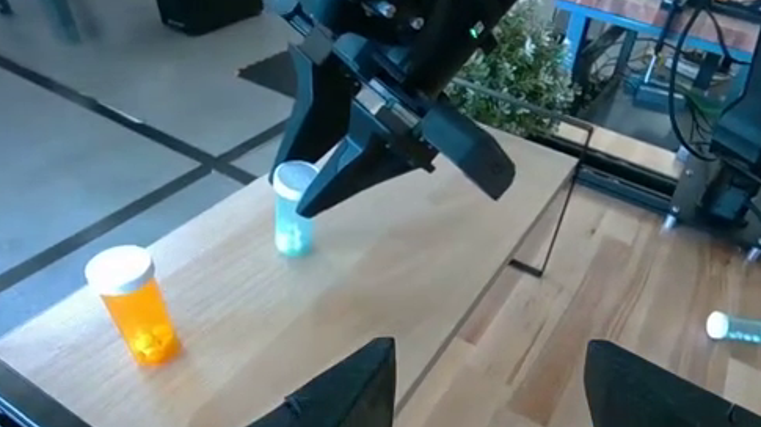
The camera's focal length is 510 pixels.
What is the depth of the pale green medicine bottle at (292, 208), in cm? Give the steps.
True size: about 6.3 cm
Endpoints: (289, 256), (296, 162)
Size in pixels = sqrt((296 - 289)^2 + (256 - 162)^2) = 94 px
Depth = focal length * true size / size in pixels = 510 * 6.3 / 94 = 34.2 cm
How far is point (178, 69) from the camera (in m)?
2.582
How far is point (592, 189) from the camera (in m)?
0.701
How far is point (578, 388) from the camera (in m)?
0.462
